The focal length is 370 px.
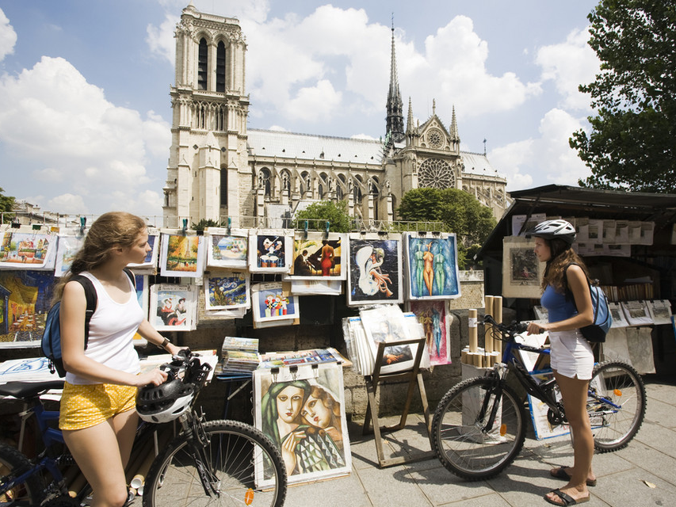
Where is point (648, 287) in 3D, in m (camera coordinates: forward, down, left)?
(4.82, 0.45, -4.13)

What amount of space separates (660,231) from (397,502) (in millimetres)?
5758

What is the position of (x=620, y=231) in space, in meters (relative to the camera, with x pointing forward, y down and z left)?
(4.86, -0.29, -3.77)

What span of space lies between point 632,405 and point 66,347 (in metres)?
4.31

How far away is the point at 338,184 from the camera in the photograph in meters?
55.0

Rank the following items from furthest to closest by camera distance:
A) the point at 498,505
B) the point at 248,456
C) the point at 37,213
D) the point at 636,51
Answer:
the point at 636,51 > the point at 37,213 > the point at 248,456 > the point at 498,505

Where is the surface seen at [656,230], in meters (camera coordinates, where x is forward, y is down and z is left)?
(5.40, -0.34, -4.75)

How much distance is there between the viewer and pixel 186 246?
3.38 meters

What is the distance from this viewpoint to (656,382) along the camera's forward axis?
4619 millimetres

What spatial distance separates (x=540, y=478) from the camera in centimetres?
272

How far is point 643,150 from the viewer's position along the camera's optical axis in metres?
8.43

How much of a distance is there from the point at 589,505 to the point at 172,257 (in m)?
3.62

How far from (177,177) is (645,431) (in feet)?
149

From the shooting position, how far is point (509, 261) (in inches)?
166

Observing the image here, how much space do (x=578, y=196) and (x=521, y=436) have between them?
2.91 m

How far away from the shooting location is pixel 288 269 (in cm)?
351

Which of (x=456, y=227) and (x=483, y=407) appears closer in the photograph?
(x=483, y=407)

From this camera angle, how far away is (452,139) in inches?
2257

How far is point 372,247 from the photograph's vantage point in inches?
150

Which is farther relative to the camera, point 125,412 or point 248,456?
point 248,456

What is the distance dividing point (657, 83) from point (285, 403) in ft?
35.0

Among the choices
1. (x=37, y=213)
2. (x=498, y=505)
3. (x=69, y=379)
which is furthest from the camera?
(x=37, y=213)
